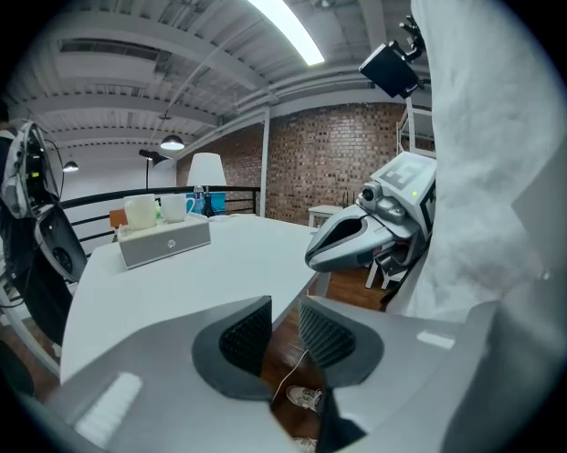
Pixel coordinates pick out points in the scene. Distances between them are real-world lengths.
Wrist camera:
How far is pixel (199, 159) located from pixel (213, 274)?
63.6 cm
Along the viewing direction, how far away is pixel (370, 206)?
16.2 cm
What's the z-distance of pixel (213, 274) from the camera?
25.2 cm
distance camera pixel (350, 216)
17.8 cm
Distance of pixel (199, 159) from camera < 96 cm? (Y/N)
Y
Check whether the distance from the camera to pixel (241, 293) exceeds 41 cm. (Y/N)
N
